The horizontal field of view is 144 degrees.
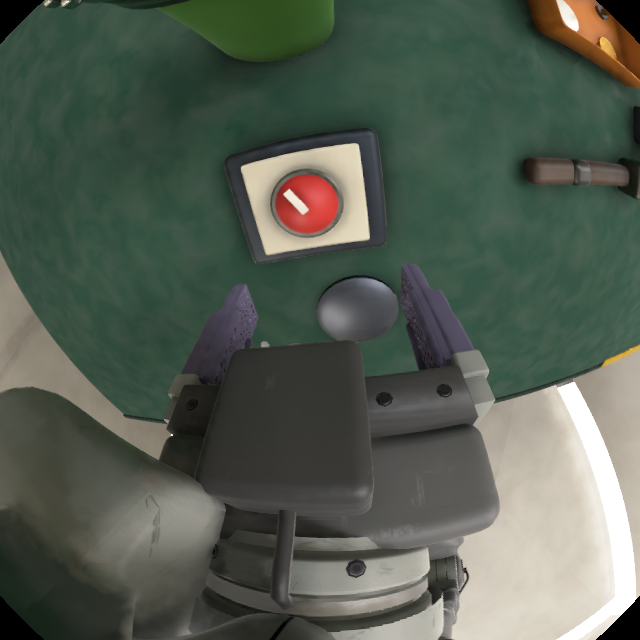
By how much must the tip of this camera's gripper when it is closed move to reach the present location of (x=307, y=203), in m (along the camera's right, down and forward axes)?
(-0.012, -0.066, 0.012)

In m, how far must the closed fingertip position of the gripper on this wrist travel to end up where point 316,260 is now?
0.108

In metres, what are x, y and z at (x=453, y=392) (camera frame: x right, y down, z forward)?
(0.038, 0.021, 0.063)

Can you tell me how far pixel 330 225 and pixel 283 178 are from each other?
53mm

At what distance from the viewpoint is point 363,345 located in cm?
33.4

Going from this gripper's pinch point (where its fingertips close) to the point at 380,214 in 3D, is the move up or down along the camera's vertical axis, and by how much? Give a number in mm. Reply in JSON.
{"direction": "up", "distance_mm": 73}

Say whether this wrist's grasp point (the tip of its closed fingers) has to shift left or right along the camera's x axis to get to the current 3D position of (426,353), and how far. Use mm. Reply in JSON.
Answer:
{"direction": "right", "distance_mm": 45}

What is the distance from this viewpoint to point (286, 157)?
167 millimetres

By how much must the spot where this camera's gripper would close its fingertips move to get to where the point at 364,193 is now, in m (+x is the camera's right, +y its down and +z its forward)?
(0.033, -0.084, 0.028)

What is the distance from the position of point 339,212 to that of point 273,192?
54mm

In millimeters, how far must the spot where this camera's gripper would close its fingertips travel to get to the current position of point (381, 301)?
132

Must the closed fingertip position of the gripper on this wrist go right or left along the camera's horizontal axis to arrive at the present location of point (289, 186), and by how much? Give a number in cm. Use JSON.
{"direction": "left", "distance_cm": 2.5}

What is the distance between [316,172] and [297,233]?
0.053 meters

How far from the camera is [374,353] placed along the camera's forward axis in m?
0.344

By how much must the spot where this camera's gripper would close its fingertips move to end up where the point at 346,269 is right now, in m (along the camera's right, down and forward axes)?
(0.025, -0.035, 0.105)

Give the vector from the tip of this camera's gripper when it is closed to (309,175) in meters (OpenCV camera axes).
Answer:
(-0.011, -0.089, 0.010)

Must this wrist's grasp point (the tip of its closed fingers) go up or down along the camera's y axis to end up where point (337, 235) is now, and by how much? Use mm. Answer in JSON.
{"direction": "up", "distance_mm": 55}

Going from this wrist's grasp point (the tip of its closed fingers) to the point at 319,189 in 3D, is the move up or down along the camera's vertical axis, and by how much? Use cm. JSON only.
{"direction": "up", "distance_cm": 7.7}

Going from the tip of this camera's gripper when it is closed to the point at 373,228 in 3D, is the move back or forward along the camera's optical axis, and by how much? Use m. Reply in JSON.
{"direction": "forward", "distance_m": 0.052}

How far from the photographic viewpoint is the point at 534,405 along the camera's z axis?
5.259 ft
